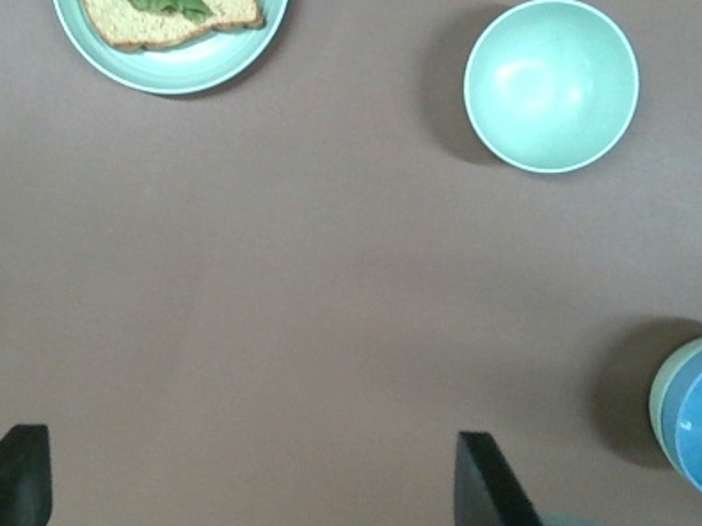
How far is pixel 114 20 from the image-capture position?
0.540m

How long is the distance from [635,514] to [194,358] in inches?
16.36

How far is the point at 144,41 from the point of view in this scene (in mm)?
546

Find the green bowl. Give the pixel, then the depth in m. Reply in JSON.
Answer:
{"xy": [660, 397], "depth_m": 0.584}

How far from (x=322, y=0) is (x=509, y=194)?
23.0 cm

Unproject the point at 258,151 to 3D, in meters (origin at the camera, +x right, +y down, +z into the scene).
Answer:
(-0.080, -0.096, 0.586)

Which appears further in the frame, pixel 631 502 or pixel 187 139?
pixel 631 502

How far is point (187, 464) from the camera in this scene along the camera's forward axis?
2.049 feet

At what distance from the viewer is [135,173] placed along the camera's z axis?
583 millimetres

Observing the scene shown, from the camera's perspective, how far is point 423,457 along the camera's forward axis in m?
0.632

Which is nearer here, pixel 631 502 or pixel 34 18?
pixel 34 18

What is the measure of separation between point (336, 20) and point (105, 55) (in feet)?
0.648

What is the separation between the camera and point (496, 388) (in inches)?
24.66

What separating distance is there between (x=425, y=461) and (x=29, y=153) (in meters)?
0.443

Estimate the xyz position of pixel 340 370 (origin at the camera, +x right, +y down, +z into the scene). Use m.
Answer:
(-0.011, 0.094, 0.618)

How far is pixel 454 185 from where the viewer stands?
599 millimetres

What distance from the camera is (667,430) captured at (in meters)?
0.577
